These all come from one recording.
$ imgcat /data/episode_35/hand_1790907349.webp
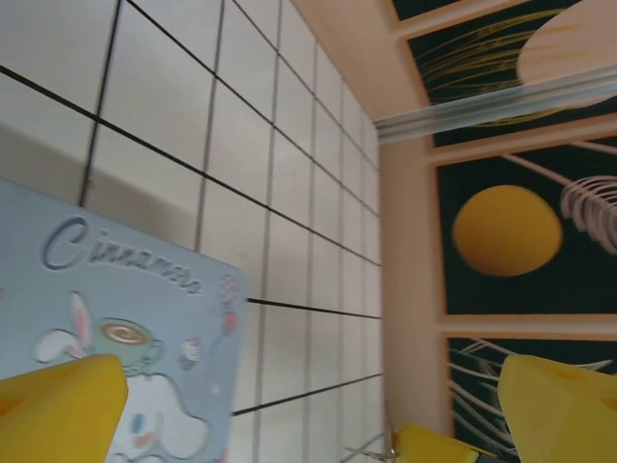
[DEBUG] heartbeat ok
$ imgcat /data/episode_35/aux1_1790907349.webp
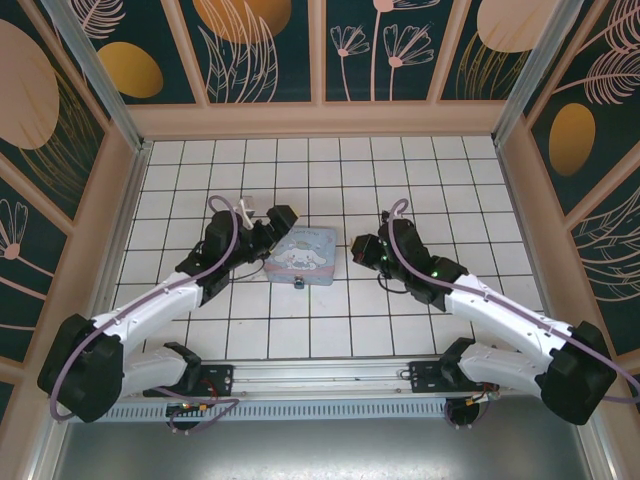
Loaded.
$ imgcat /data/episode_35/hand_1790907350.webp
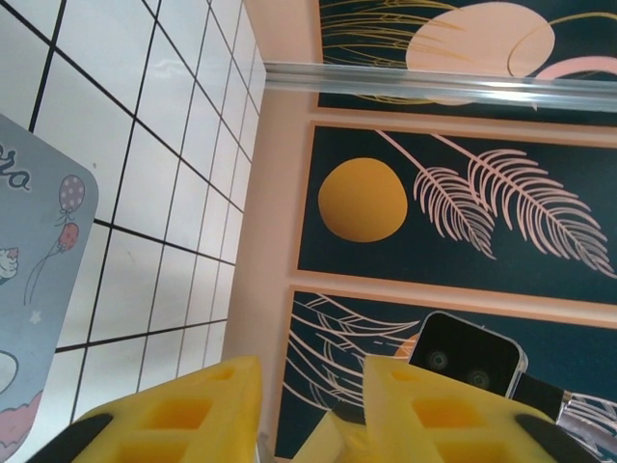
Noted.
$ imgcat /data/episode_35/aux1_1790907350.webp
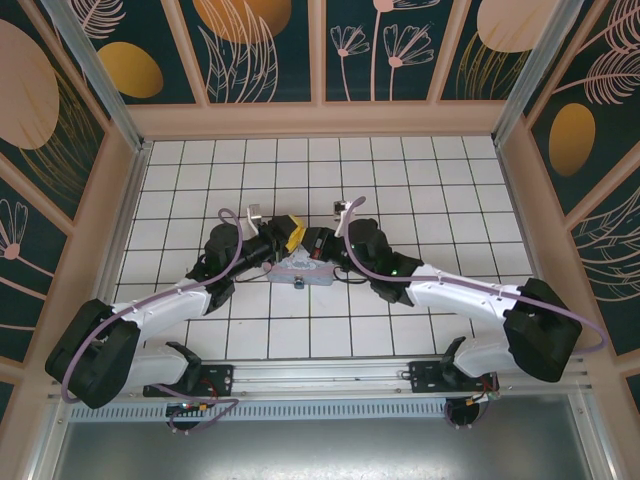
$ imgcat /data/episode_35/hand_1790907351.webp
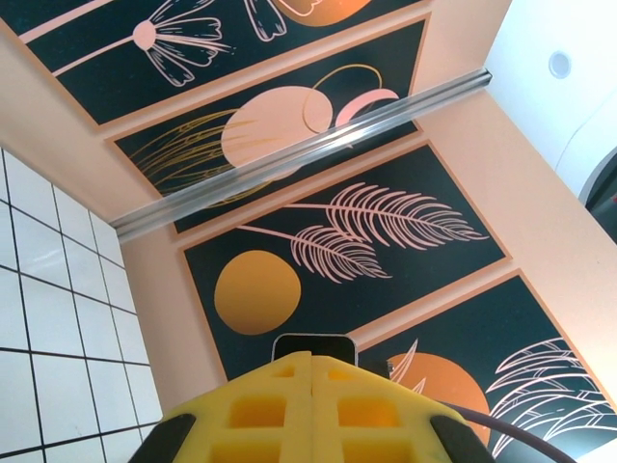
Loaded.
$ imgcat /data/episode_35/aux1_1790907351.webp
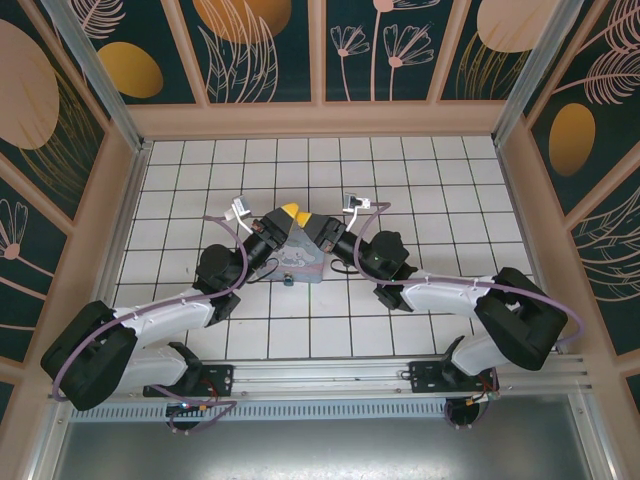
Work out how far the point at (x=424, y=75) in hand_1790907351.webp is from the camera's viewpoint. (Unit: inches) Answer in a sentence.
The range from the camera to the point at (x=424, y=75) in hand_1790907351.webp is 33.7 inches.
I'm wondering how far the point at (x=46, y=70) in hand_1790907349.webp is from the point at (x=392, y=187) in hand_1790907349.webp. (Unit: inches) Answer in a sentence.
As the crow flies, the point at (x=392, y=187) in hand_1790907349.webp to the point at (x=46, y=70) in hand_1790907349.webp is 27.7 inches.
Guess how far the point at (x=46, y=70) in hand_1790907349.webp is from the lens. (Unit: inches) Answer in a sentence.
Relative to the camera, the point at (x=46, y=70) in hand_1790907349.webp sits at a depth of 8.6 inches.
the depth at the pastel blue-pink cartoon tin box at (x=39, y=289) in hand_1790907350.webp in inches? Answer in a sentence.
Relative to the camera, the pastel blue-pink cartoon tin box at (x=39, y=289) in hand_1790907350.webp sits at a depth of 6.3 inches.
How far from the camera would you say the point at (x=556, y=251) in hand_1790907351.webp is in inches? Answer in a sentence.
The z-distance from the camera to the point at (x=556, y=251) in hand_1790907351.webp is 30.0 inches.
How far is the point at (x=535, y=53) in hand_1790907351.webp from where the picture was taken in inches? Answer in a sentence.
Relative to the camera, the point at (x=535, y=53) in hand_1790907351.webp sits at a depth of 66.5 inches.
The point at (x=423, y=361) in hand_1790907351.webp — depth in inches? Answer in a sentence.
From the lens, the point at (x=423, y=361) in hand_1790907351.webp is about 28.0 inches away.
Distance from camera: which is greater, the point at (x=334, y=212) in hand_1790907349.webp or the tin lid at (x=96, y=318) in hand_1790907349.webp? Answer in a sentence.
When the point at (x=334, y=212) in hand_1790907349.webp and the tin lid at (x=96, y=318) in hand_1790907349.webp are compared by camera distance, the farther is the point at (x=334, y=212) in hand_1790907349.webp.
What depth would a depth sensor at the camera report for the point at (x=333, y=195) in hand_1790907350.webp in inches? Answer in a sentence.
The depth of the point at (x=333, y=195) in hand_1790907350.webp is 30.7 inches.
